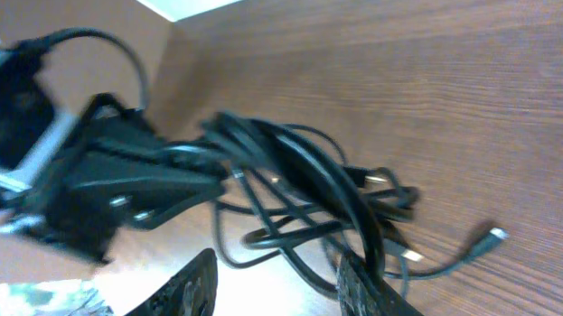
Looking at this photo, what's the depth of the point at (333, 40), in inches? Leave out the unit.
18.6

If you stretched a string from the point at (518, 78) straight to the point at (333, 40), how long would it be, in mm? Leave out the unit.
259

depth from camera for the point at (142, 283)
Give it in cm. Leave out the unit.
65.3

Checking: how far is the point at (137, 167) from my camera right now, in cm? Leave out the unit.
16.1

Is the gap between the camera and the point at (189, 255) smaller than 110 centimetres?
Yes.

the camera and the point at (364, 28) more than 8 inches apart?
Yes.

